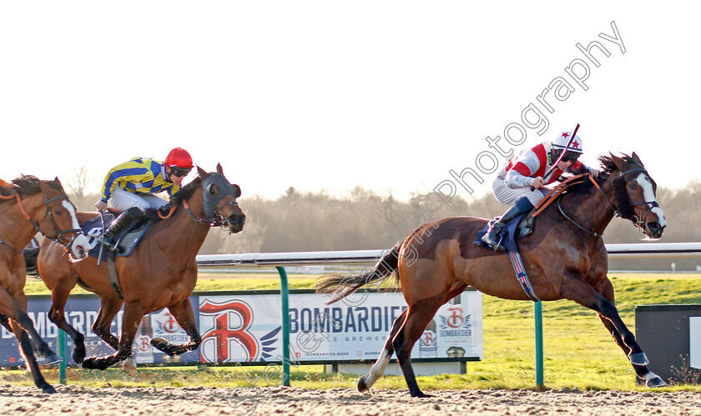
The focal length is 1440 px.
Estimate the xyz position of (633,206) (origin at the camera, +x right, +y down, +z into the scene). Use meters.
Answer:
(1.86, -0.01, 9.45)

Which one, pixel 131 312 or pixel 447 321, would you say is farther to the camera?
pixel 447 321

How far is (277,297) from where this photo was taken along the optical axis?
14031 millimetres

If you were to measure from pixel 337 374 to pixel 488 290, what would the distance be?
3.46 metres

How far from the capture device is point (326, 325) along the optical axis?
13781 mm

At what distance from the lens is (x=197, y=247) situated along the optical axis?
11070 mm

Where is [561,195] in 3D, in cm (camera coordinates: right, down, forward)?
(153, -9, 1047)

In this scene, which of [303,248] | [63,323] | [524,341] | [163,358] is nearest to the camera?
[63,323]

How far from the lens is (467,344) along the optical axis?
46.0ft

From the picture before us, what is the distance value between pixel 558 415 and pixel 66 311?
7887mm

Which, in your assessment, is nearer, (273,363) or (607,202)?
(607,202)

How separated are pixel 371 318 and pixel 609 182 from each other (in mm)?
4431

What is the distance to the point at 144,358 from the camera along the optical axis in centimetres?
1438

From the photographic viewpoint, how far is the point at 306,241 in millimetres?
65812

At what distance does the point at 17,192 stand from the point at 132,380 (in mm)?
3033

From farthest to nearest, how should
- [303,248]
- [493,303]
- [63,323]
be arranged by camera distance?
1. [303,248]
2. [493,303]
3. [63,323]

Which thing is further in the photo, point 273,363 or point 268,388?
point 273,363

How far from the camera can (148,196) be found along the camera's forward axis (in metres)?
12.5

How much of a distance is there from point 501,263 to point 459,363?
3.91m

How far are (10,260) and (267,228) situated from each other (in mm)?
55164

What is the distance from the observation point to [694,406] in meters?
8.66

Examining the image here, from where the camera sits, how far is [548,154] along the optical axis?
1059 centimetres

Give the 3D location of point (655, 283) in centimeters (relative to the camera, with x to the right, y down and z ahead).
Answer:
(632, 156, 2989)
